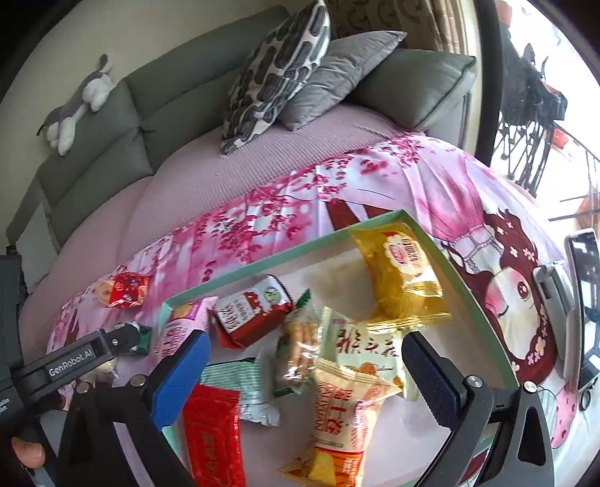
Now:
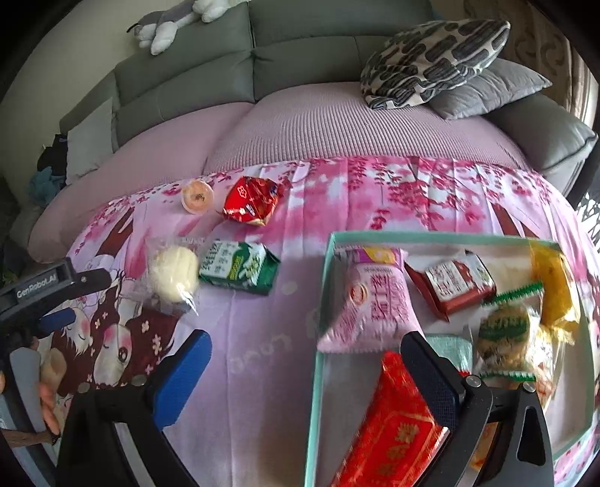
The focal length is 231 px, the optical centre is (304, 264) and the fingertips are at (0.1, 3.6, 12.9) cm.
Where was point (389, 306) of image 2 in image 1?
[170, 351]
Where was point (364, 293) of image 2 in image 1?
[160, 345]
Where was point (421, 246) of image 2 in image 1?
[228, 287]
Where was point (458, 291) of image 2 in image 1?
[244, 320]
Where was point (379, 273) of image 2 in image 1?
[172, 327]
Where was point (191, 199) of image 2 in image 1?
[104, 295]
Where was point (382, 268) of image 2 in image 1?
[176, 322]
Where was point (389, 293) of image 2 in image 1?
[172, 341]
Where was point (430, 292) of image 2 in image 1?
[222, 328]
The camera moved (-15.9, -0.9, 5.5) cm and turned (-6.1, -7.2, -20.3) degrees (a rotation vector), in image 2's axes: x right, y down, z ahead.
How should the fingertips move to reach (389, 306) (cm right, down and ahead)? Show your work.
In image 1: (170, 351)
Lens distortion: too large to triangulate
Estimated depth ≈ 13.0 cm
Right of the camera ≈ 5.1 cm
Down from the camera ≈ 2.6 cm
From the fingertips = (right, down, depth) − fingertips = (5.1, 2.6, 13.0) − (0.1, 3.6, 12.9) = (5.0, -1.0, 0.1) cm
Between the fingers? maybe
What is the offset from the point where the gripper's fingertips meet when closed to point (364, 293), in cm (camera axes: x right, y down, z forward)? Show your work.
In image 1: (160, 345)
Lens distortion: too large to triangulate
Estimated depth ≈ 14.1 cm
Right of the camera = (x − centre x) × depth ÷ focal length = (364 − 304) × 14.1 ÷ 231 = 3.7 cm
Down from the camera = (y − centre y) × depth ÷ focal length = (293 − 264) × 14.1 ÷ 231 = 1.8 cm
From the fingertips = (right, down, depth) − fingertips = (3.7, 1.8, 14.1) − (0.1, 3.6, 12.9) = (3.6, -1.8, 1.2) cm
Between the fingers? no
